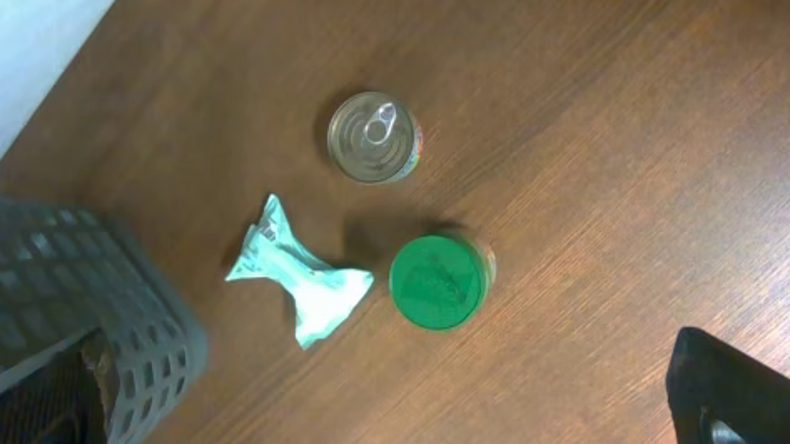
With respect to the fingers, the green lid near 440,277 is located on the right.
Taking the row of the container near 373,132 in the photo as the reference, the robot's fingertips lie below it.
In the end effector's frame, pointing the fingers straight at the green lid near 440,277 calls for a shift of 2.9 cm right and 16.0 cm down.
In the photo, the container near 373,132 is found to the left of the gripper.
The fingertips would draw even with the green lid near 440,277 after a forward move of 23.4 cm.
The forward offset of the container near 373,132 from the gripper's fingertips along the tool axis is 34.3 cm.
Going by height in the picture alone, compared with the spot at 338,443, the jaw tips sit higher.
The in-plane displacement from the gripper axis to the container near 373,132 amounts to 2.1 cm left and 9.6 cm down.
